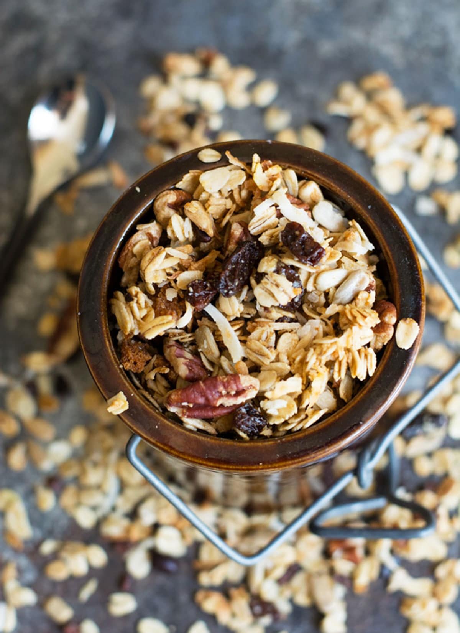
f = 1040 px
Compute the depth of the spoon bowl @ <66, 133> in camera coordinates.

Roughly 43.2 cm from the viewpoint.

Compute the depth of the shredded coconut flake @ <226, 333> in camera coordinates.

Roughly 28.3 cm from the viewpoint.

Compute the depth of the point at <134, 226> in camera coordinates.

Roughly 30.2 cm from the viewpoint.

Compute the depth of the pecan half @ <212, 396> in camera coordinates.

Roughly 27.5 cm from the viewpoint.

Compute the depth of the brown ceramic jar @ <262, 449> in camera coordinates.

Roughly 27.9 cm from the viewpoint.

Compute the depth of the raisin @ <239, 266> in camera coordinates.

Roughly 28.4 cm from the viewpoint.

